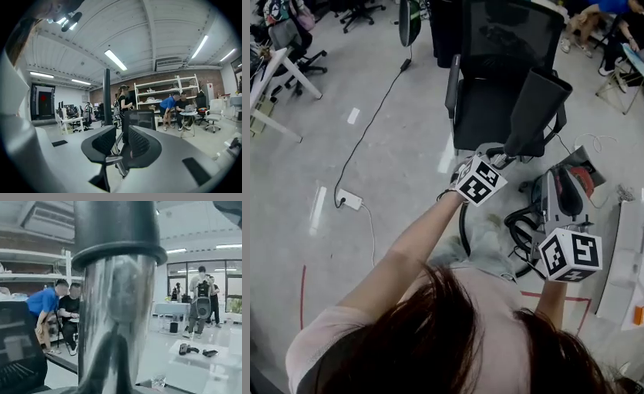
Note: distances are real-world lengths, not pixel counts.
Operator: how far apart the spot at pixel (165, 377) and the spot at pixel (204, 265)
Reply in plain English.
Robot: approx 18.1 ft
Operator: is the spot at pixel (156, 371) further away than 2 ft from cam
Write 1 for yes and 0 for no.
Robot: 1
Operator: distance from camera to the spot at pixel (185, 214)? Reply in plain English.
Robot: About 10.2 ft from the camera.
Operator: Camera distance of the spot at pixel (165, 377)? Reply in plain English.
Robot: It's about 4.5 ft away.
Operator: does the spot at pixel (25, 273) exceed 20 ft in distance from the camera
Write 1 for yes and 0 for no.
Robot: 0
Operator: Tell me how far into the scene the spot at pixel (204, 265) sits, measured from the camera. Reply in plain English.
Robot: I'd say 17.7 ft.
